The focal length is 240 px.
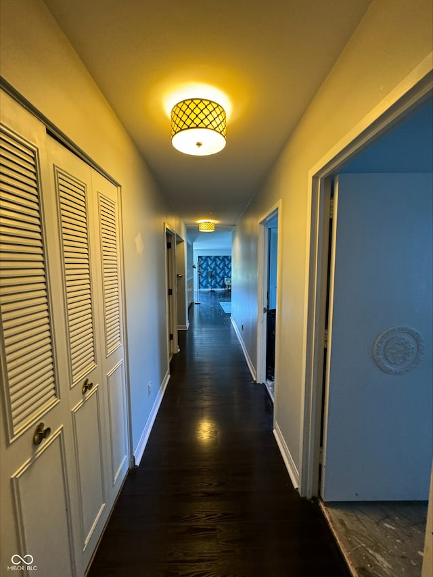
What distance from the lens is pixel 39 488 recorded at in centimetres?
84

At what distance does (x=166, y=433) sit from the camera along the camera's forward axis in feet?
7.10

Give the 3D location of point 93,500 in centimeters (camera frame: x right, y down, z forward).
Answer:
(-64, 111, 123)

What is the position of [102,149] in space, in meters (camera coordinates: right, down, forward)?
(-0.63, -0.76, 1.30)

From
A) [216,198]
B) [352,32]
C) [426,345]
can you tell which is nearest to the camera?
[352,32]

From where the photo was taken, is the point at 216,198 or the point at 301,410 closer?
the point at 301,410

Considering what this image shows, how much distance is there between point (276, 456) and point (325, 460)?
1.80ft

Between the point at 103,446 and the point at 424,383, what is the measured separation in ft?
6.27

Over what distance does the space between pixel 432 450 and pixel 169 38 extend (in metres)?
2.46

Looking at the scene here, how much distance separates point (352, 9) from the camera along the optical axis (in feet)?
2.75

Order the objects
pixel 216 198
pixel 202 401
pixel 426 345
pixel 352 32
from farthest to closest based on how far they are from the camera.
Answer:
pixel 216 198
pixel 202 401
pixel 426 345
pixel 352 32

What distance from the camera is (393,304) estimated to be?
4.52 feet

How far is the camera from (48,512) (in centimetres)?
88

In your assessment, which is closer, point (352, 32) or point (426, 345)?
point (352, 32)

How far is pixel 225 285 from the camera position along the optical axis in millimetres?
13031

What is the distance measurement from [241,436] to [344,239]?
1.86m

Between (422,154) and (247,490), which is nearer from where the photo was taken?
(422,154)

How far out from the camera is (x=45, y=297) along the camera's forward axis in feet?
2.92

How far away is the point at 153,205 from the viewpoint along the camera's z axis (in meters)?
2.44

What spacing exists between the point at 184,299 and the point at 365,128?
500cm

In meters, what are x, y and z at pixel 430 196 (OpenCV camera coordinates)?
(1.18, -0.51, 1.31)

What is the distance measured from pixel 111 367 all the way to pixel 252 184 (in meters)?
2.34

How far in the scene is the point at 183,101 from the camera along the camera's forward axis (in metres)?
1.26
